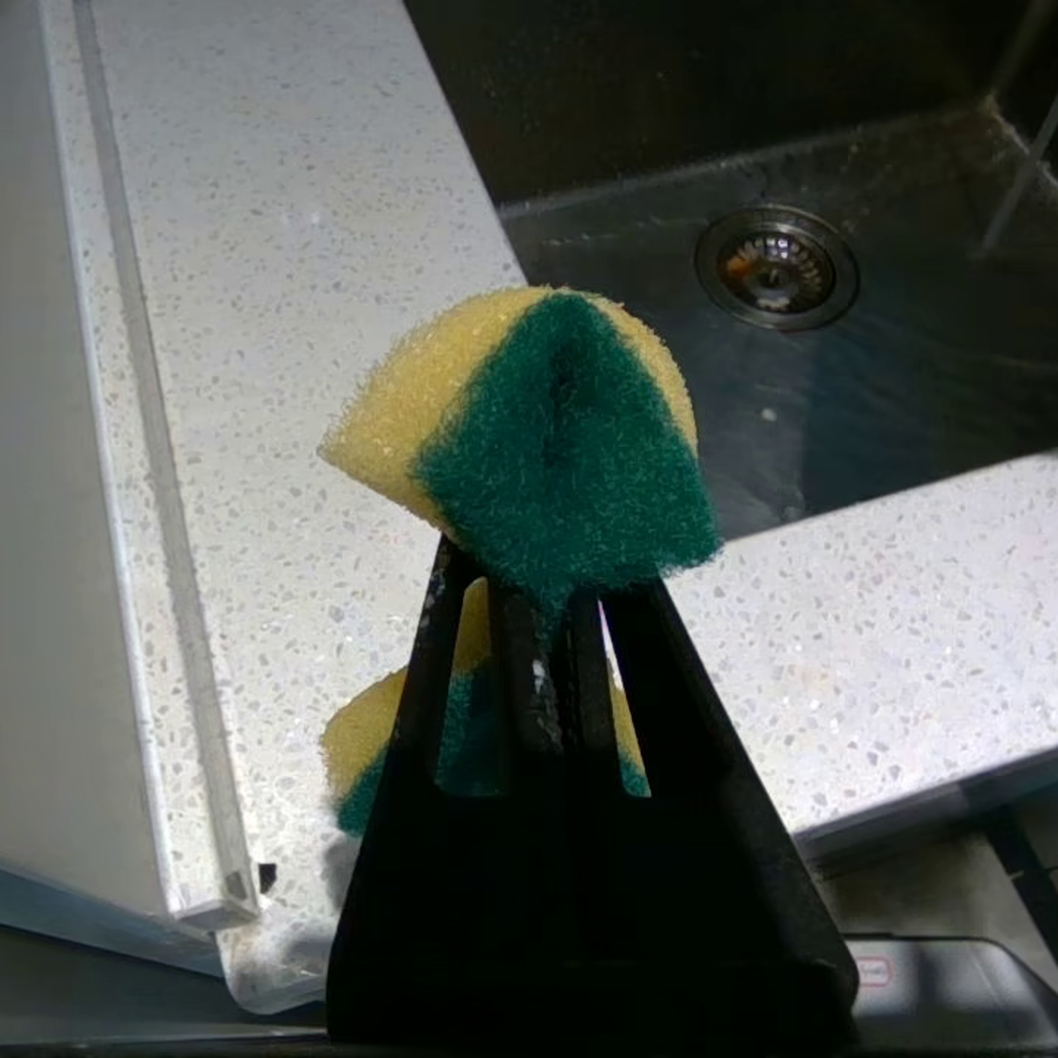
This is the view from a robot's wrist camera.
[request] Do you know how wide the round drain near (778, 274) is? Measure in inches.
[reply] About 4.6 inches.
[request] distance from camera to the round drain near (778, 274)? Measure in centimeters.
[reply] About 69.6 centimeters from the camera.
